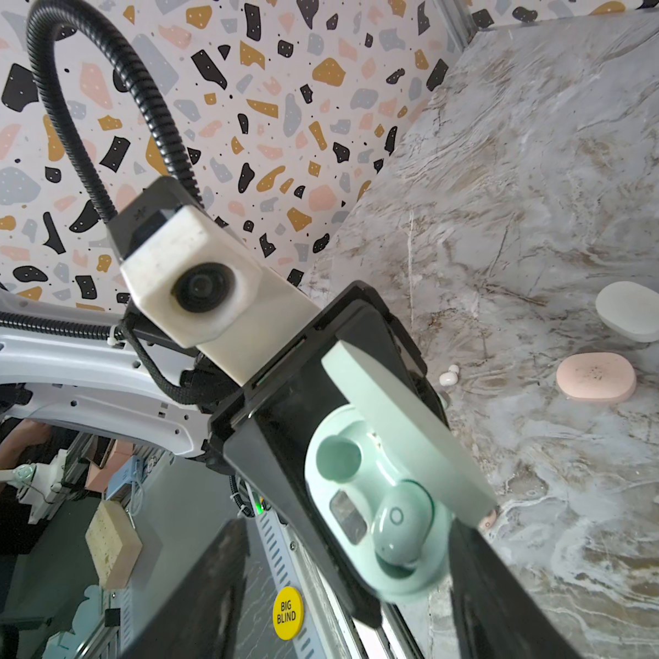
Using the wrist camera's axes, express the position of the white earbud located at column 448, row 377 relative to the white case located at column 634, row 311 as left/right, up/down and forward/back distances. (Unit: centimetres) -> 13.7 centimeters to the left; 6.9 centimeters down; 10.8 centimeters forward
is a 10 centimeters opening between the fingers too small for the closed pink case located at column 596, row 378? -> no
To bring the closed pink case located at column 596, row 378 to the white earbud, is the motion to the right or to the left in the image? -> left
